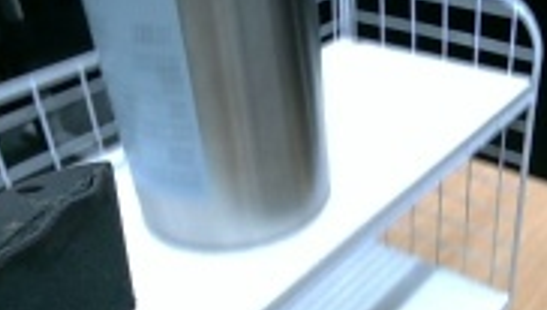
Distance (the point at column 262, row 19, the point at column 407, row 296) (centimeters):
33
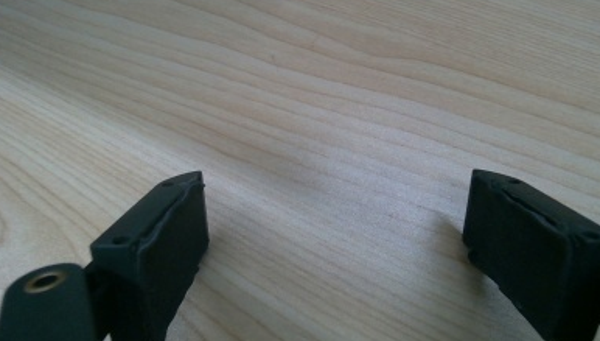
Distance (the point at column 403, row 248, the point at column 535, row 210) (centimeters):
4
